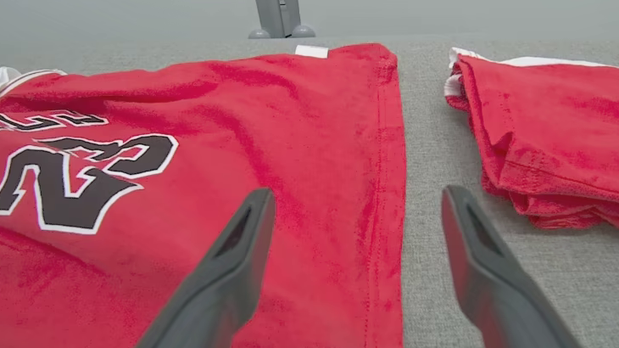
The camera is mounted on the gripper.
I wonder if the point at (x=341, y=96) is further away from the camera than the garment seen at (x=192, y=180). yep
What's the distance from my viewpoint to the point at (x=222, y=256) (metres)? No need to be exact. around 0.09 m
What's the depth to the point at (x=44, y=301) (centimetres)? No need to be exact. around 20 cm
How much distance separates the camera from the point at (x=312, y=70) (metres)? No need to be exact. around 0.31 m
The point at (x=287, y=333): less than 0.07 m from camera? nope
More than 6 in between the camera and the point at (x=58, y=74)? yep
